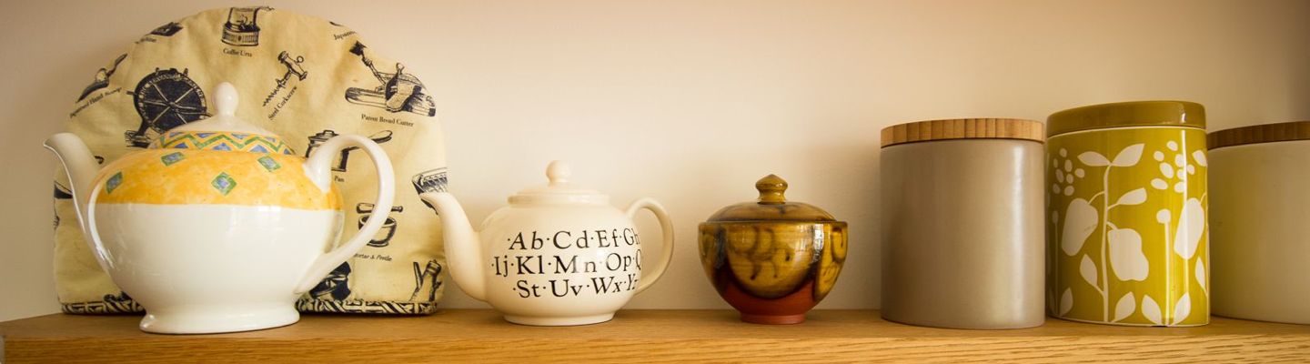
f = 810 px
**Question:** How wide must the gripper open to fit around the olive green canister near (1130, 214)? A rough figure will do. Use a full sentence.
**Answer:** A grasp on the olive green canister near (1130, 214) requires a jaw opening of about 11 centimeters.

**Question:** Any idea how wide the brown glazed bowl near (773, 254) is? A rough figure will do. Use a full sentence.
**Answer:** The real width of the brown glazed bowl near (773, 254) is roughly 10 centimeters.

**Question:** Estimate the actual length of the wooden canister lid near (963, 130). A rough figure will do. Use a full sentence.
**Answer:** The overall length of the wooden canister lid near (963, 130) works out to 10 centimeters.

